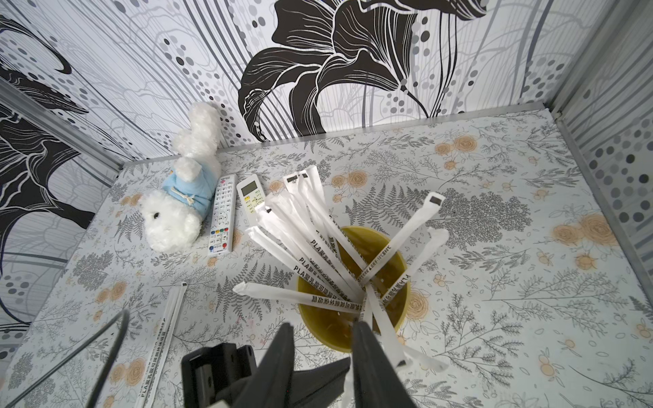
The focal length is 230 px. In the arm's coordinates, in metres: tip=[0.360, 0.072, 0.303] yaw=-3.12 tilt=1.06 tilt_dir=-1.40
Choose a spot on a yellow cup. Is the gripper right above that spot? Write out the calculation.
Yellow cup: at (366, 240)
Where the gripper would land: (375, 356)
Error right in the picture ≈ 0.011 m, after correcting for the viewing angle (in raw pixels, the point is left of the landing spot)
Error up in the picture ≈ 0.101 m
Picture right, in the arm's axes = (cos(yaw), sin(yaw)) = (cos(-3.12), sin(-3.12)) = (-1.000, -0.022)
Picture up, in the arm's axes = (-sin(yaw), cos(yaw)) = (0.022, -1.000)
Move = error right × picture right + error up × picture up = 0.011 × (-1.000, -0.022) + 0.101 × (0.022, -1.000) = (-0.009, -0.101) m
Goal = tip + move = (0.360, 0.072) + (-0.009, -0.101) = (0.351, -0.029) m
Length of the move = √((-0.009)² + (-0.101)²) = 0.101 m
Lined up (within 0.02 m)? 0.101 ≥ 0.02, so no
